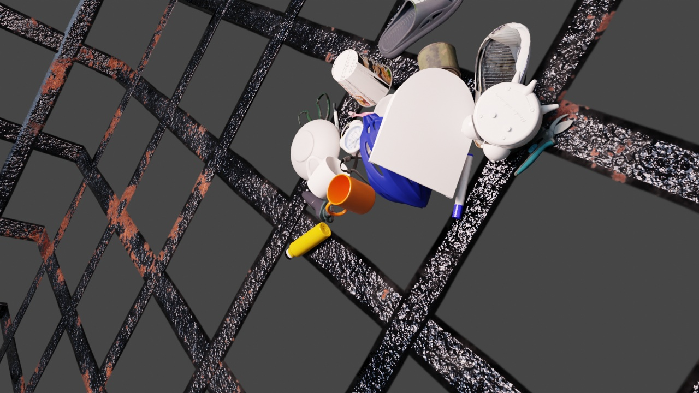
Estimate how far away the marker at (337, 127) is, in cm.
139.4
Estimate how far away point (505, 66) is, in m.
1.017
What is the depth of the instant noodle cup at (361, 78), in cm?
130.4
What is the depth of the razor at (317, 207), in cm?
133.8
